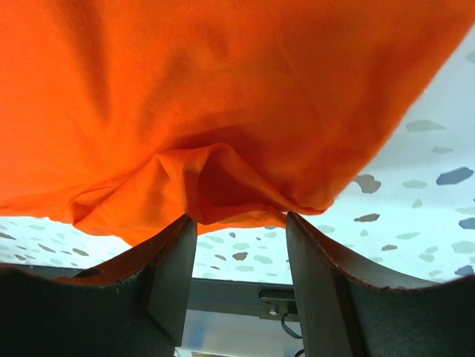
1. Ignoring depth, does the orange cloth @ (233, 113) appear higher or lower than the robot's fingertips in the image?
Higher
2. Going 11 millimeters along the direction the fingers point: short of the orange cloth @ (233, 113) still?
Yes
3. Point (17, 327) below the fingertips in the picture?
Yes
